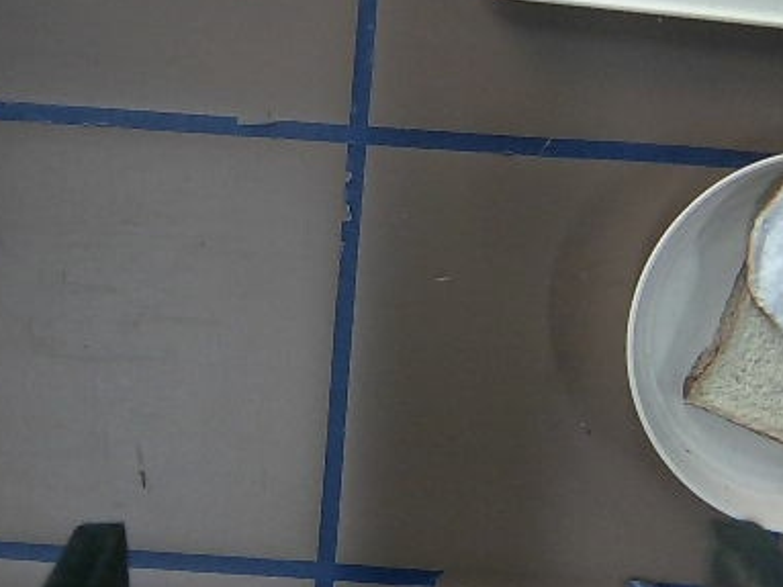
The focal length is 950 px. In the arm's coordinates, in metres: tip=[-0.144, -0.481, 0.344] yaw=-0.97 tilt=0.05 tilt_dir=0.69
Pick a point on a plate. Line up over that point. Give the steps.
Plate: pixel (749, 477)
Spot straight below the gripper: (361, 276)
Gap right in the picture: about 0.204 m
Gap up in the picture: about -0.109 m
Picture right, in the arm's axes = (cos(yaw), sin(yaw)) = (cos(-0.97), sin(-0.97)) = (0.565, -0.825)
Picture up, in the arm's axes = (-sin(yaw), cos(yaw)) = (0.825, 0.565)
Move = gap right * picture right + gap up * picture up = 0.204 * (0.565, -0.825) + (-0.109) * (0.825, 0.565) = (0.025, -0.230) m
Goal = tip + move = (-0.144, -0.481) + (0.025, -0.230) = (-0.119, -0.711) m
Length of the move = sqrt(0.025^2 + (-0.230)^2) = 0.231 m
Already lined up (within 0.02 m)? 0.231 >= 0.02, so no
